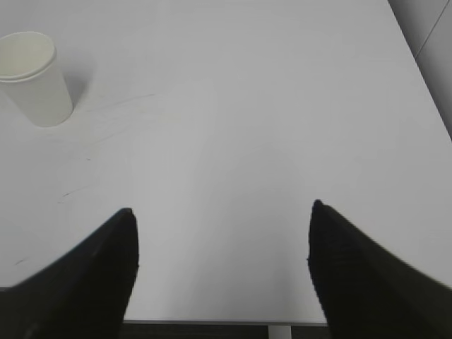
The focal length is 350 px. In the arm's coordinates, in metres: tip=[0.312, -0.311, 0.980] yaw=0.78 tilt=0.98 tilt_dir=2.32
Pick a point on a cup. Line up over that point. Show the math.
Cup: pixel (34, 76)
Where the gripper would land: (209, 316)
Error right in the image ≈ -0.179 m
Error up in the image ≈ 0.213 m
Image right, in the arm's axes = (cos(yaw), sin(yaw)) = (cos(0.78), sin(0.78)) = (0.711, 0.703)
Image up, in the arm's axes = (-sin(yaw), cos(yaw)) = (-0.703, 0.711)
Move = error right · image right + error up · image up = -0.179 · (0.711, 0.703) + 0.213 · (-0.703, 0.711) = (-0.277, 0.026) m
Target = tip + move = (0.312, -0.311) + (-0.277, 0.026) = (0.035, -0.285) m
Distance to move = √((-0.277)² + 0.026²) = 0.278 m
Lined up before the move (within 0.02 m)? 0.278 ≥ 0.02, so no
